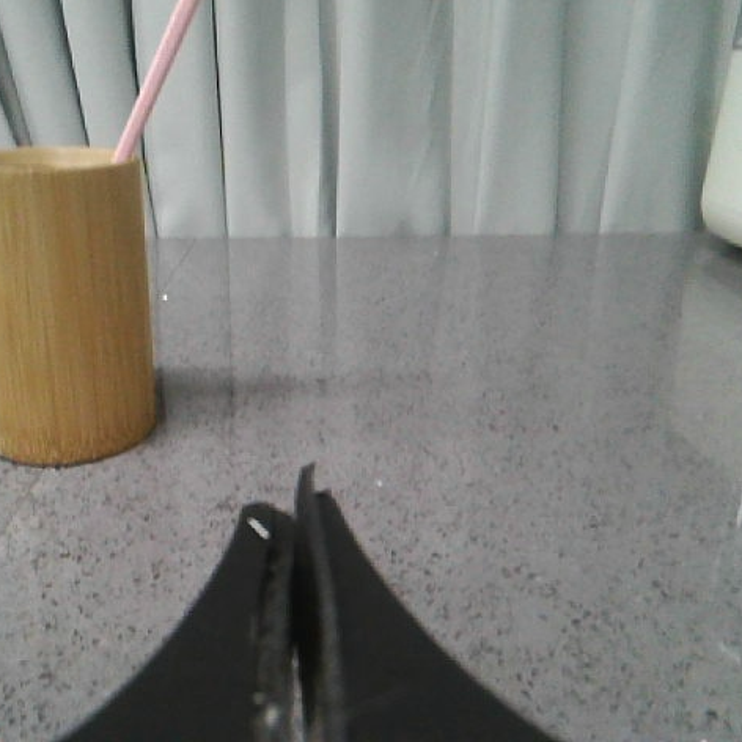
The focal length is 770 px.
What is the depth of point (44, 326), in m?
0.326
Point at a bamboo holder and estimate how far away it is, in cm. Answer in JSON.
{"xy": [49, 219], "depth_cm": 31.3}
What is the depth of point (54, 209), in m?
0.312
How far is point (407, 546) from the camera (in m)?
0.289
